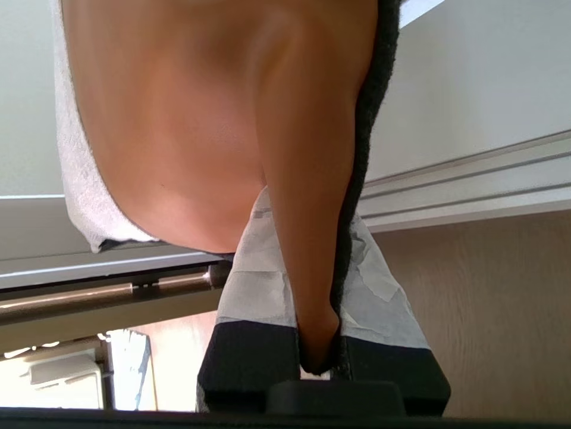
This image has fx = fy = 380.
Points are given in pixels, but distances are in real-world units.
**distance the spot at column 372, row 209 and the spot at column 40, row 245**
57.9 cm

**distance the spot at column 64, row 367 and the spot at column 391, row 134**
477.0 cm

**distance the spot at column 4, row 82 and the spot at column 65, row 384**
459.0 cm

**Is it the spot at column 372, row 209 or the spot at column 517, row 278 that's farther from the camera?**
the spot at column 372, row 209

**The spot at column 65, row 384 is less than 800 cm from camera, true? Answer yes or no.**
yes

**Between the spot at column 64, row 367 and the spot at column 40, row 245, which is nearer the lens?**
the spot at column 40, row 245

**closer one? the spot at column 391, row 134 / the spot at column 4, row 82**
the spot at column 4, row 82

